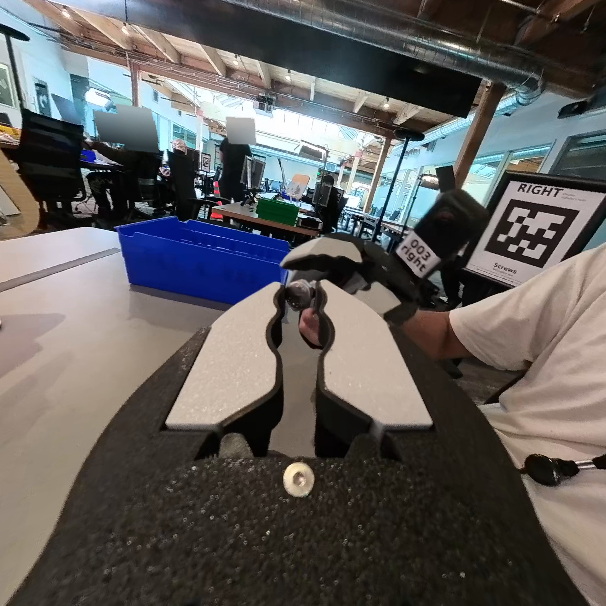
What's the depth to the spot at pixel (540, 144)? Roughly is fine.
3.7m

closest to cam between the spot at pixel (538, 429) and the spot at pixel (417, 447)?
The spot at pixel (417, 447)

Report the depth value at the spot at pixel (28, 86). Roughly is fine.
4.7m

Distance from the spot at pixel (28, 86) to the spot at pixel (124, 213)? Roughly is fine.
4.0m

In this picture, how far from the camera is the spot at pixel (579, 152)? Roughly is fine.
3.3m

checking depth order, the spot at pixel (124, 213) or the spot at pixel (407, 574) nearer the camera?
The spot at pixel (407, 574)

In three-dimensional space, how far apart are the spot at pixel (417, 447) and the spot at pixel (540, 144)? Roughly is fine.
5.5m

